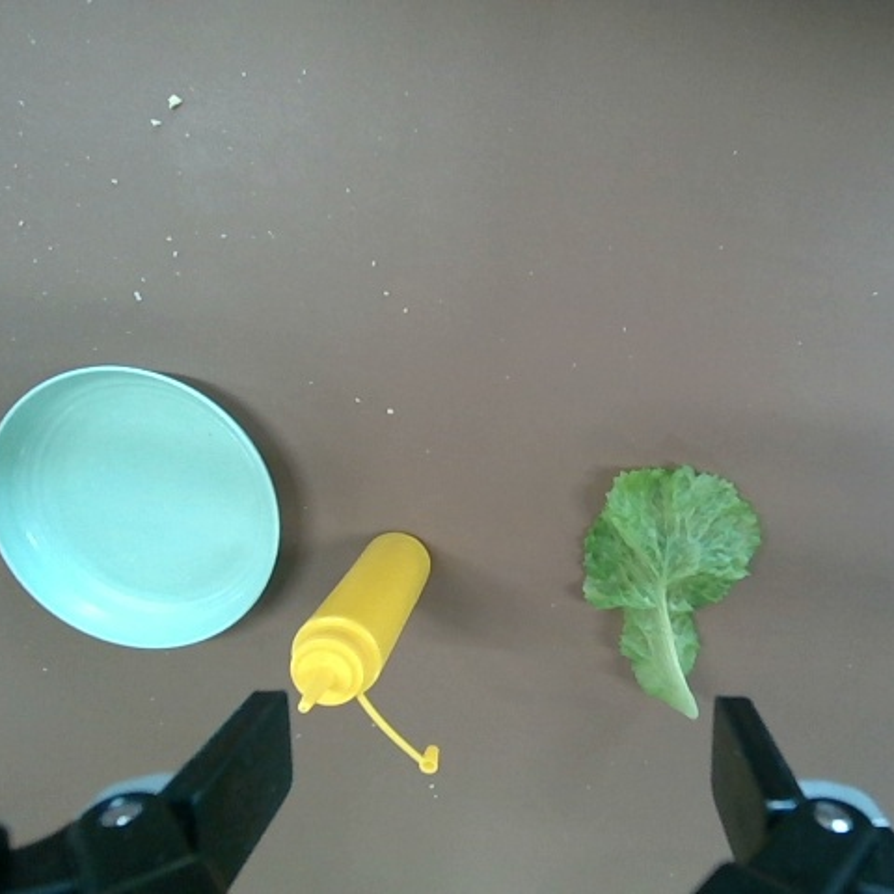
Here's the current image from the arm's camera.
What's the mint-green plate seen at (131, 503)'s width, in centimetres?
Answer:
19.6
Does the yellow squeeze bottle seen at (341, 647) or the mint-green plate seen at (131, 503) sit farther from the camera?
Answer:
mint-green plate
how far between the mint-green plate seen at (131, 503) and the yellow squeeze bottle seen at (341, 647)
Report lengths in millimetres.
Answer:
248
